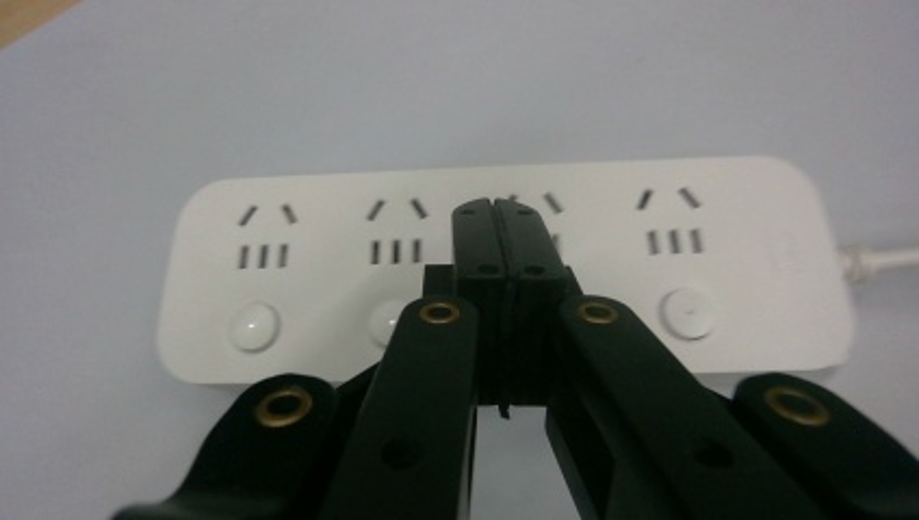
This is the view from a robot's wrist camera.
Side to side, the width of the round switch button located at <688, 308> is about 1.5 cm.
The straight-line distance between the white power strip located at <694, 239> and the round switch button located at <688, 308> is 2.2 cm.
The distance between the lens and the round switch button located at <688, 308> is 13.4 cm.
